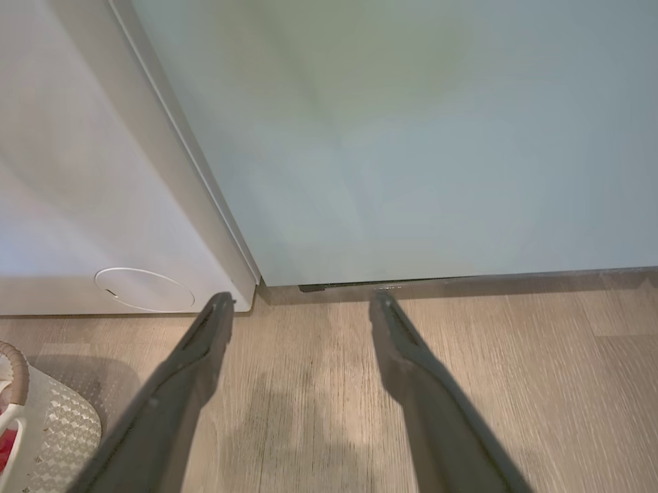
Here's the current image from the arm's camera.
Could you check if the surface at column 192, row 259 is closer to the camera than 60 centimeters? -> Yes.
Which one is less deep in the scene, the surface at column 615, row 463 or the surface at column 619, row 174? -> The surface at column 619, row 174.
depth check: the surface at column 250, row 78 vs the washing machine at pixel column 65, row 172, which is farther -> The washing machine at pixel column 65, row 172.
